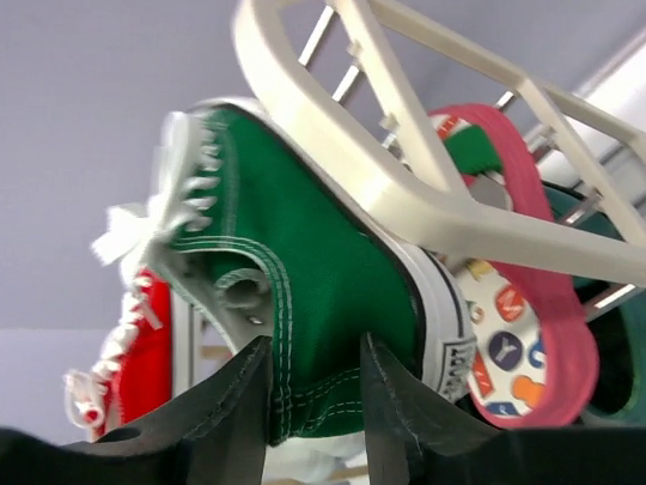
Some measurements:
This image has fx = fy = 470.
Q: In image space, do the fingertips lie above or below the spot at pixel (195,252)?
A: below
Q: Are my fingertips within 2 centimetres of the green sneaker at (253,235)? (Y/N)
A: N
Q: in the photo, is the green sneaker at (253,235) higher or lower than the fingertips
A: higher
